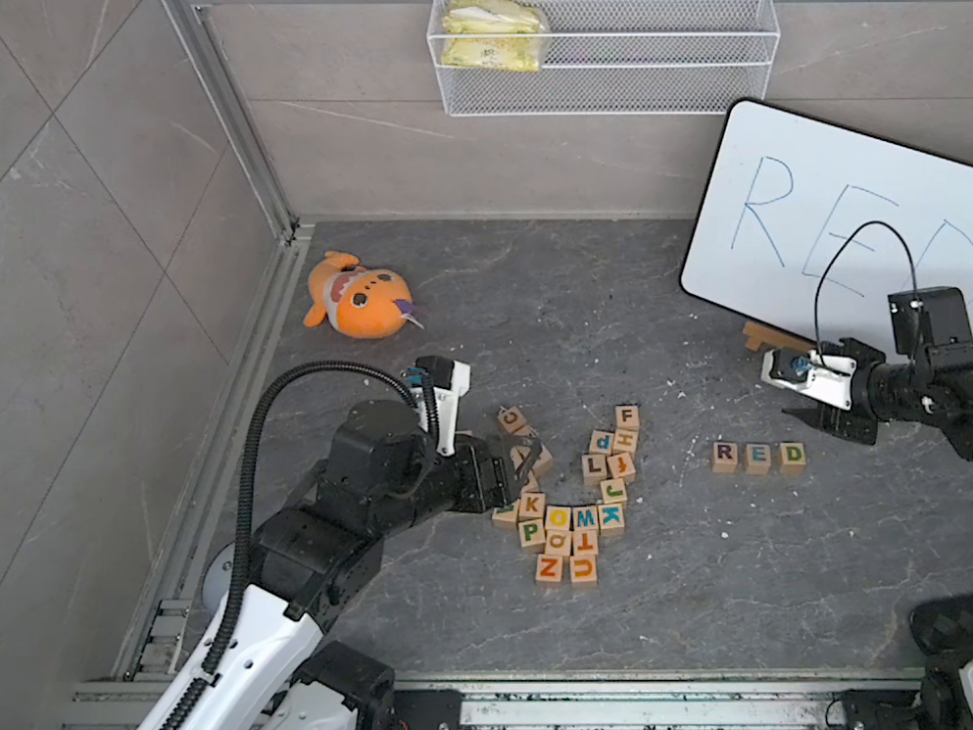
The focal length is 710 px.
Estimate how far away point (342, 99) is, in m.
1.089
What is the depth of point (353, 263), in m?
1.155
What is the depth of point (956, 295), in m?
0.644
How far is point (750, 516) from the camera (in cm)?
90.4
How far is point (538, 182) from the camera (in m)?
1.241
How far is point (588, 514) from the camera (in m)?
0.874
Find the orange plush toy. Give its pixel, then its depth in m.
(355, 299), 1.014 m
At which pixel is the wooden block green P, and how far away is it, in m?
(532, 533), 0.862 m
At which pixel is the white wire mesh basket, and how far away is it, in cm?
(487, 64), 88.1 cm
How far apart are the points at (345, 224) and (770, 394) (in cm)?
75.9
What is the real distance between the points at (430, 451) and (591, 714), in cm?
35.7
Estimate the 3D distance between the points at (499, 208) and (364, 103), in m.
0.293
